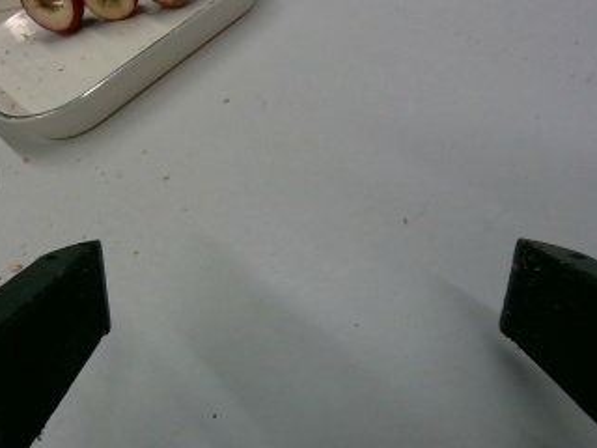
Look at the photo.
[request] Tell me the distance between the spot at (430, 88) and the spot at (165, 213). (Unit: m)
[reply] 0.11
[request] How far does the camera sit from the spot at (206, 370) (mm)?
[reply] 108
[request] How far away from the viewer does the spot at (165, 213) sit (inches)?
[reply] 5
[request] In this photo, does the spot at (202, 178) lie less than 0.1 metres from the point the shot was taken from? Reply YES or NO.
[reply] NO.
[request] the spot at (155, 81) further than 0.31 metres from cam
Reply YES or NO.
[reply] NO.
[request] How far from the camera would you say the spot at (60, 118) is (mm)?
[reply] 153
